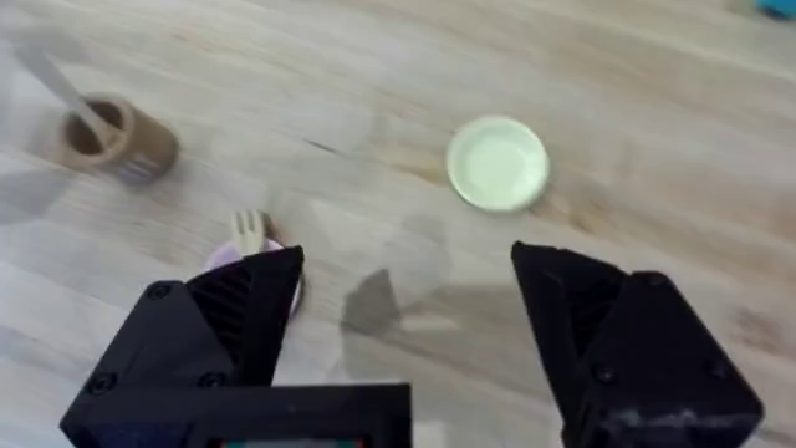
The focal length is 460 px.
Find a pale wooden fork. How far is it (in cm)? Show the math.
Position in the image: (250, 219)
Edge pixels: (231, 233), (266, 233)
Apparent span = 266 - 231 = 35 px
Actual span ≈ 2.8 cm
Depth = focal length × actual span / apparent span = 460 × 2.8 / 35 = 36.8 cm
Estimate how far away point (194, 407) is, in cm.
10.2
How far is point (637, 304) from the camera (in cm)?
13.2
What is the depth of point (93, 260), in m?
0.379
